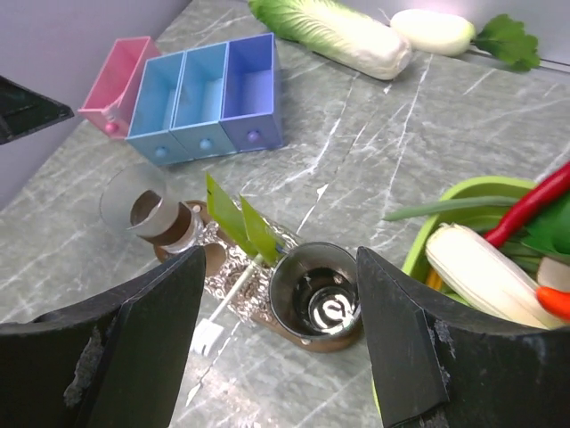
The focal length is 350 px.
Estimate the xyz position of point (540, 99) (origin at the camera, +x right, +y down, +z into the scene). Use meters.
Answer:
(0.337, -0.152, 0.469)

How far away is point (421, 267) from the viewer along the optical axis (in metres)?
0.36

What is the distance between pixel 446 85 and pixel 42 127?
524 millimetres

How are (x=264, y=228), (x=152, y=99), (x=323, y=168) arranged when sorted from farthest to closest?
(x=152, y=99)
(x=323, y=168)
(x=264, y=228)

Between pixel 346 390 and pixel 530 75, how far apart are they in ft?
1.60

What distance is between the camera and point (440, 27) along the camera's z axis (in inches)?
20.42

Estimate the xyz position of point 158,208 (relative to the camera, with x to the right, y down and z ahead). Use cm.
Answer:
(-14.2, -0.4, 37.3)

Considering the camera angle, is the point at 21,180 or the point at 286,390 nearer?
the point at 286,390

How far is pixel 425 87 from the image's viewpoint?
0.52 m

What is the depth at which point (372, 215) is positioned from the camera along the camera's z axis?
0.46 m

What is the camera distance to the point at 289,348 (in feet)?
1.34

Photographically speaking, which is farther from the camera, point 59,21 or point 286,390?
point 59,21

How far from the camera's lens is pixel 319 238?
1.504ft

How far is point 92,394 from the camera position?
0.07 meters

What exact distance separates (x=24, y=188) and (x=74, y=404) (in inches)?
28.62

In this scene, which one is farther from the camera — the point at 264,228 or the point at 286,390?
the point at 286,390

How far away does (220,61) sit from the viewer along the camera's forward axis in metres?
0.59

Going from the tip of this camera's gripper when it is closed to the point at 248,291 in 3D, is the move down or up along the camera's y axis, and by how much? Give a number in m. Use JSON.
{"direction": "down", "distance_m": 0.058}

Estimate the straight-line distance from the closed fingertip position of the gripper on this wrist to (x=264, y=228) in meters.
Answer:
0.17

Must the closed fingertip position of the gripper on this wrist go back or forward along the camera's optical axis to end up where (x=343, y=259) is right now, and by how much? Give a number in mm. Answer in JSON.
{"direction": "forward", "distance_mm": 163}

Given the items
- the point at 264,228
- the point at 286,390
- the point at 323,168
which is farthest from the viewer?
the point at 323,168

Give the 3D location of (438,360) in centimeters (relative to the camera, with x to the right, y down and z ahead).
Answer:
(2.8, 2.8, 6.5)

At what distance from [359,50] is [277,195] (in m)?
0.24

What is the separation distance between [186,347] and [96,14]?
75.7 centimetres

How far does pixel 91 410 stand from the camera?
0.07 meters

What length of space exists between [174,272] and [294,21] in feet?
1.83

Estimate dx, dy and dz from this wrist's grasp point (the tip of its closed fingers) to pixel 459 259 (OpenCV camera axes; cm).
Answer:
(15.8, 2.4, 16.7)
